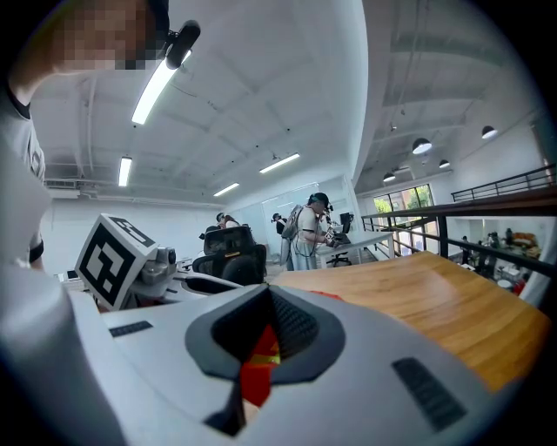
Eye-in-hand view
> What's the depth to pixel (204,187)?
197.7 inches
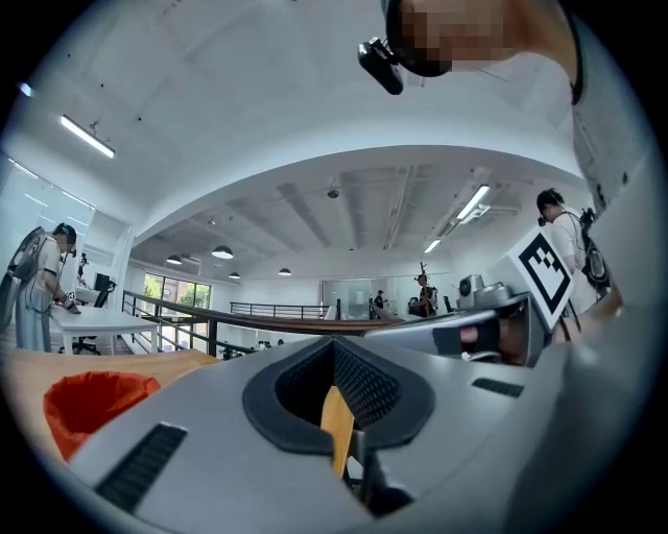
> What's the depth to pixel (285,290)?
236.3 inches
